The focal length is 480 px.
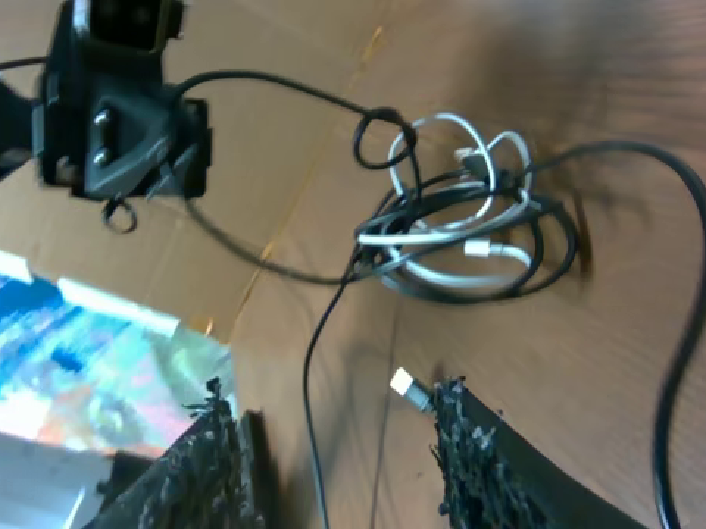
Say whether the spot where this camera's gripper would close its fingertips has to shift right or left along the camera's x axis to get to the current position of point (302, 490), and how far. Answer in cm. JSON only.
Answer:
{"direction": "left", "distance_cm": 4.1}

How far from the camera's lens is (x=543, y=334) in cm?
27.3

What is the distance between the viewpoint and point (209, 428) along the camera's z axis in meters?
0.08

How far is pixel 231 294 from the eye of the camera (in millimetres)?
940

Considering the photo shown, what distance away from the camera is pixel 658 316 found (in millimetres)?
222

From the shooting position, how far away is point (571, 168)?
0.31 meters

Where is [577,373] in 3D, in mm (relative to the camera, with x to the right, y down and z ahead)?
(111, 55, 245)

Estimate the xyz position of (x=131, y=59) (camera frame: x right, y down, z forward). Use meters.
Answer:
(-0.129, -0.120, 0.268)

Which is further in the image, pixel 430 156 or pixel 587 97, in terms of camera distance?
pixel 430 156

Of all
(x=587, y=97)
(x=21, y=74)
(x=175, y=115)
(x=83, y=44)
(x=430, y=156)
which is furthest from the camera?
(x=21, y=74)

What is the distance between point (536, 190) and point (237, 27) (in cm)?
66.6

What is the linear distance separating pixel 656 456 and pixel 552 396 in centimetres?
5.8

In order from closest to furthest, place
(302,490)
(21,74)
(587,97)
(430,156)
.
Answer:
(587,97) → (302,490) → (430,156) → (21,74)

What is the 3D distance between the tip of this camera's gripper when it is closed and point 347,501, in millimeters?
314

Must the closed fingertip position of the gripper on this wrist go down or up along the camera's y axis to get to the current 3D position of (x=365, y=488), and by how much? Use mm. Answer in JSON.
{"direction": "down", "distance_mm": 134}

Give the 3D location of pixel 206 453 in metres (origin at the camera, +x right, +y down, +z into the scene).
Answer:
(-0.025, 0.032, 0.079)

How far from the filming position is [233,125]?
2.754 feet

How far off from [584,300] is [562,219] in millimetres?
58

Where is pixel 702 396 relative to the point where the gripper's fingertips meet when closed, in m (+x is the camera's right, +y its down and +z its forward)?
(0.142, 0.017, 0.099)

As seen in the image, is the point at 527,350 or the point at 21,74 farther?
the point at 21,74

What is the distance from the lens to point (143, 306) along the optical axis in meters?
0.90

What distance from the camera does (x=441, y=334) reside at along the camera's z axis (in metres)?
0.35

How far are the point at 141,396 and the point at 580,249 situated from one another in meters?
0.92

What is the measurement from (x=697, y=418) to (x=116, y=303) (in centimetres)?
90.3

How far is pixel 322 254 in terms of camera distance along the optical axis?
65.1 cm

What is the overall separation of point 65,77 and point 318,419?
0.36 meters

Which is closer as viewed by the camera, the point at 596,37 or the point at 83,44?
the point at 83,44
